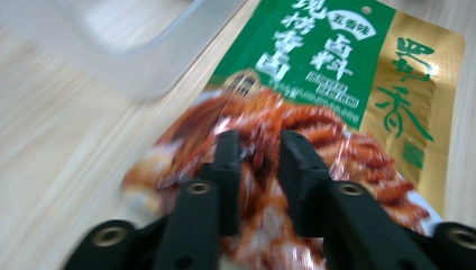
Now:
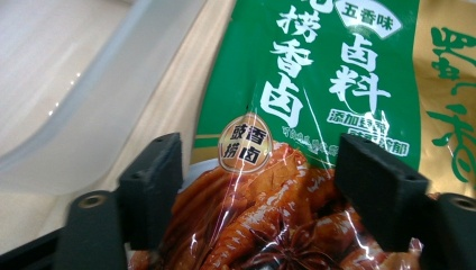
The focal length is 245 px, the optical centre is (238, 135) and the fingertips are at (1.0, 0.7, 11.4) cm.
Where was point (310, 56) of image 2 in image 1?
[301, 42]
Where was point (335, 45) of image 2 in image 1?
[322, 39]
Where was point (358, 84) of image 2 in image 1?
[332, 63]
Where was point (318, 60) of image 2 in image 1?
[306, 45]
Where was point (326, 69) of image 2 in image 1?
[311, 50]
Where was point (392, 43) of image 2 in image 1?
[365, 43]
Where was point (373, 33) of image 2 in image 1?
[352, 35]
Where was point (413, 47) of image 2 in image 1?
[381, 48]
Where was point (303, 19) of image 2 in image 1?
[302, 21]
